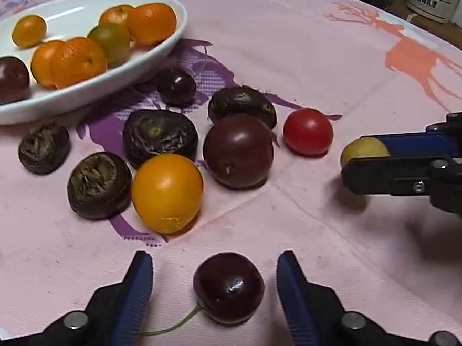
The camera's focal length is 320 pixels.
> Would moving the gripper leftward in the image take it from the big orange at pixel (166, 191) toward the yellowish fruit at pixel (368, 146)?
no
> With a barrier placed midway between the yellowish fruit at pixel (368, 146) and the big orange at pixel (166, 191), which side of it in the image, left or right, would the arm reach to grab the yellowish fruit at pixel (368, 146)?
right
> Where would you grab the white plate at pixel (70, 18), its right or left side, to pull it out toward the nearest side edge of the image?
left
